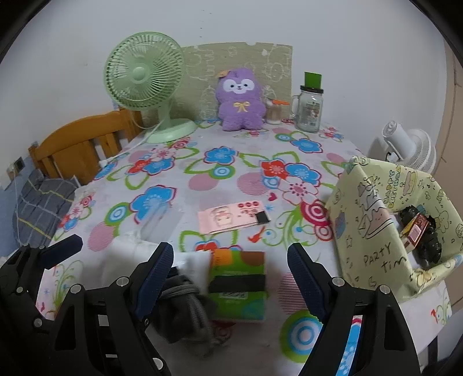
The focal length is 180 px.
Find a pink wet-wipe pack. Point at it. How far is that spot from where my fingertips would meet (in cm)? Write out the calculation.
Where the fingertips would meet: pixel (231, 247), depth ≈ 12.9 cm
Pink wet-wipe pack: pixel (229, 217), depth ≈ 23.1 cm
Forward = object depth − fingertip depth = 23.1 − 12.9 = 10.2 cm
Right of the fingertips ≈ -0.2 cm
Down from the fingertips ≈ -1.2 cm
Distance = √(forward² + right² + down²) = √(10.2² + (-0.2)² + (-1.2)²) = 10.3 cm
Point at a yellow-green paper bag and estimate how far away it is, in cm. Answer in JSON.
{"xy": [372, 189], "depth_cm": 12.2}
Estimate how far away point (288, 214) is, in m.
0.241
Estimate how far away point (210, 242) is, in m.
0.214
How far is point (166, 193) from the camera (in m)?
0.289
